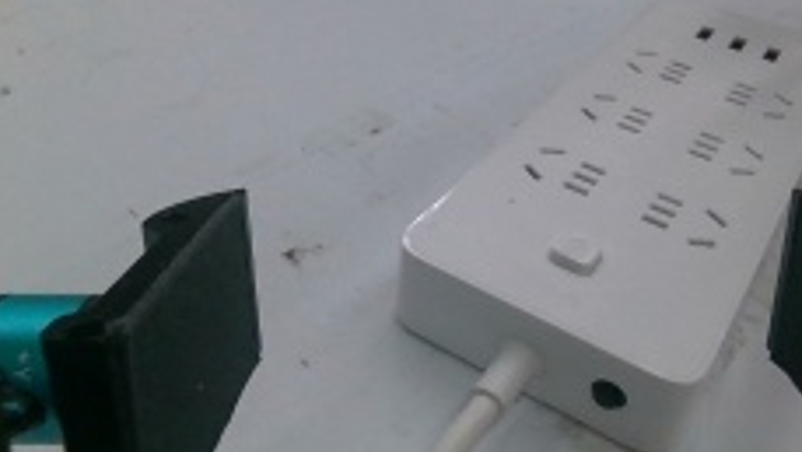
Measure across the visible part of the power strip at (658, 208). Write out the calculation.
Real span ≈ 8.4 cm
Endpoints: (516, 132), (757, 261)
Span in pixels = sqrt((757 - 516)^2 + (261 - 132)^2) = 273 px
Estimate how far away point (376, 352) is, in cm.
21.4
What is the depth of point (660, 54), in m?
0.299
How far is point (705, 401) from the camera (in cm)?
21.0
